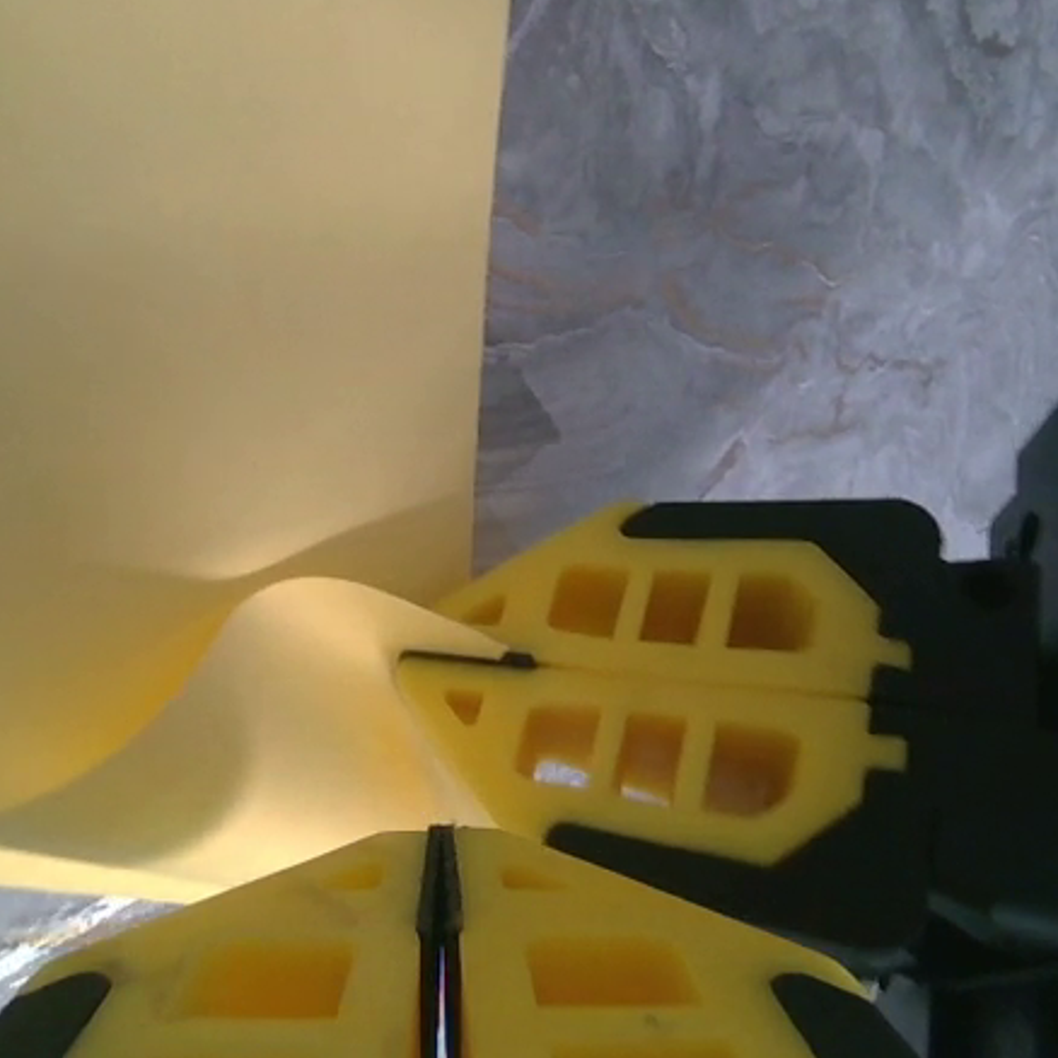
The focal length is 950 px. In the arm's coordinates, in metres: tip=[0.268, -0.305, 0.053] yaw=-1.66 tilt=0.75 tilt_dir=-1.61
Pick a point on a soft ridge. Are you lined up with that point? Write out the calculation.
Soft ridge: at (295, 643)
Going straight down, the gripper lands at: (221, 704)
Gap right in the image ≈ 0.012 m
Gap up in the image ≈ 0.004 m
Image right, in the arm's axes = (cos(yaw), sin(yaw)) = (cos(-1.66), sin(-1.66)) = (-0.089, -0.996)
Image up, in the arm's axes = (-sin(yaw), cos(yaw)) = (0.996, -0.089)
Move = gap right × image right + gap up × image up = 0.012 × (-0.089, -0.996) + 0.004 × (0.996, -0.089) = (0.003, -0.012) m
New position = tip + move = (0.268, -0.305) + (0.003, -0.012) = (0.271, -0.317) m
Distance to move = √(0.003² + (-0.012)²) = 0.012 m
Lined up (within 0.02 m)? 0.012 < 0.02, so yes
